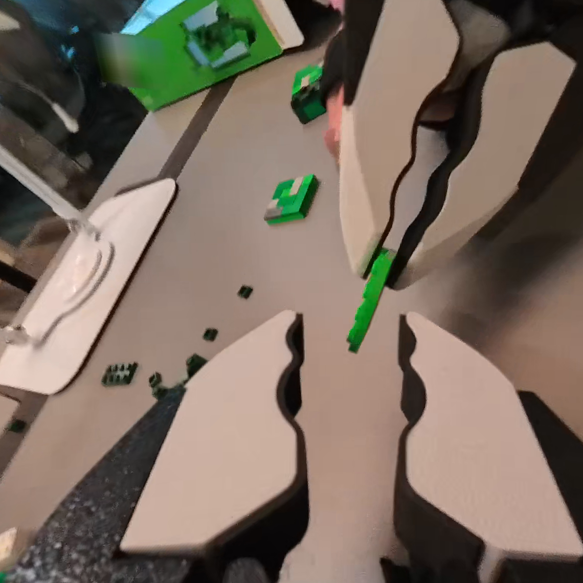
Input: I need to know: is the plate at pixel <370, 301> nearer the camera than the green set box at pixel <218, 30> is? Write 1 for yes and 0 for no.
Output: 1
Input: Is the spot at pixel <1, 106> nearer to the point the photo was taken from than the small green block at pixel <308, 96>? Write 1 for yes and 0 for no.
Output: 0
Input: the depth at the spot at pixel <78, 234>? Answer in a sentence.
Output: Relative to the camera, the spot at pixel <78, 234> sits at a depth of 51.9 centimeters.
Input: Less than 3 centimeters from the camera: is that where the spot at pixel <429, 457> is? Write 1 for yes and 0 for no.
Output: 0
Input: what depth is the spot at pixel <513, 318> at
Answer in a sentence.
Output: The depth of the spot at pixel <513, 318> is 15.1 centimeters.
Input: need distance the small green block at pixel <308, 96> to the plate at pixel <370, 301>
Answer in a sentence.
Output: As the crow flies, the small green block at pixel <308, 96> to the plate at pixel <370, 301> is 24.4 centimeters.
